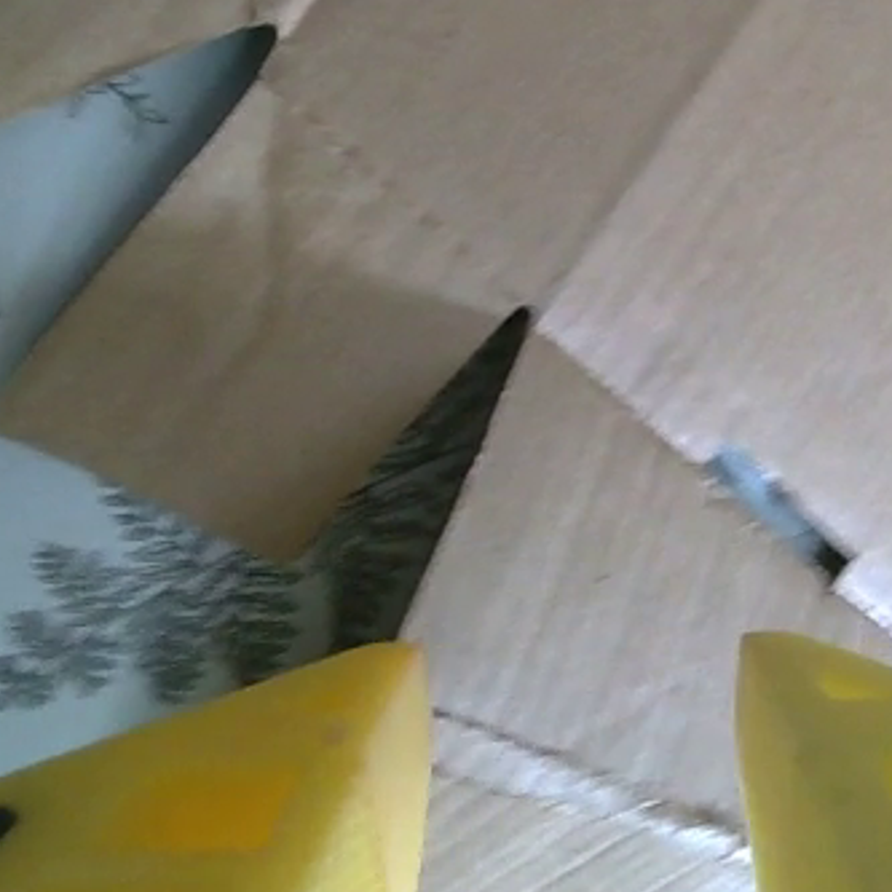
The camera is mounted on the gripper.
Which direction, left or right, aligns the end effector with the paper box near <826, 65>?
right
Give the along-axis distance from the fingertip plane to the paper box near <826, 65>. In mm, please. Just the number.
113
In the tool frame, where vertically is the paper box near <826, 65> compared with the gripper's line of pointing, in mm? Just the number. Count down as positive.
-30
